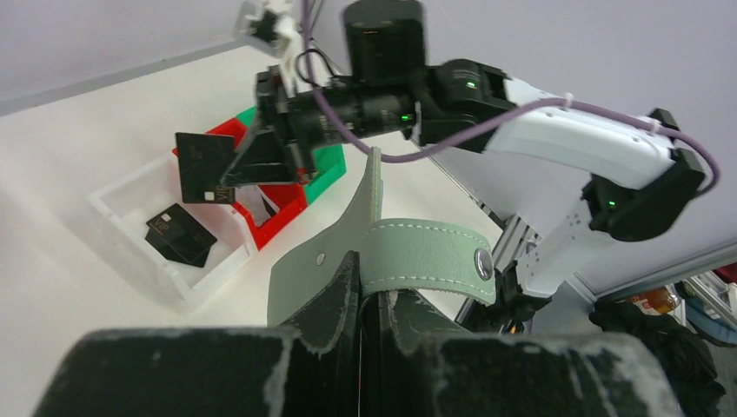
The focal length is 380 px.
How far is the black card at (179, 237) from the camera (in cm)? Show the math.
True size ≈ 9.6 cm
Edges: (156, 216), (205, 262)
Size in the image = √((205 - 156)² + (262 - 216)²) = 67 px
Distance from the camera = focal length × true size / size in the image = 380 × 9.6 / 67 = 54.4 cm
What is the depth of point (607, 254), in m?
0.87
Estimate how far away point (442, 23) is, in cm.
79.5
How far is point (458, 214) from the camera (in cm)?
85.0
